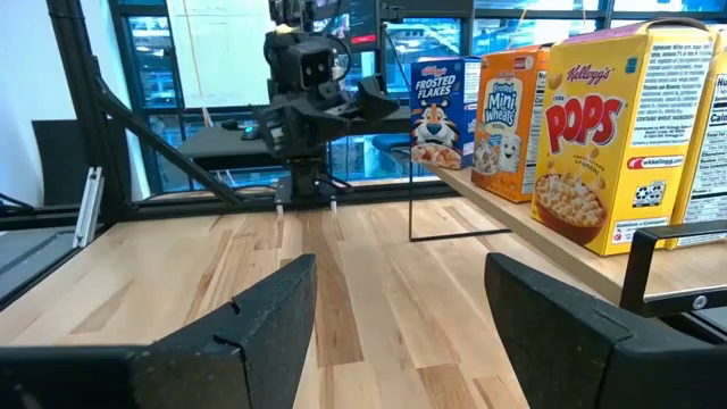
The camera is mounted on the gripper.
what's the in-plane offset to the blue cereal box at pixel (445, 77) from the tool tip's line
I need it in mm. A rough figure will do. 74 mm right, then 45 mm up
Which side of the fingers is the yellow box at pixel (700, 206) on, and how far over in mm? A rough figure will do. 168 mm right
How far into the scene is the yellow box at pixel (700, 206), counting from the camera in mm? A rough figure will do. 197 mm
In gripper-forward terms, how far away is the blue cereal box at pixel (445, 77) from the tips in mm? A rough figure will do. 346 mm
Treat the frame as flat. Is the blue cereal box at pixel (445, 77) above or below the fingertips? above
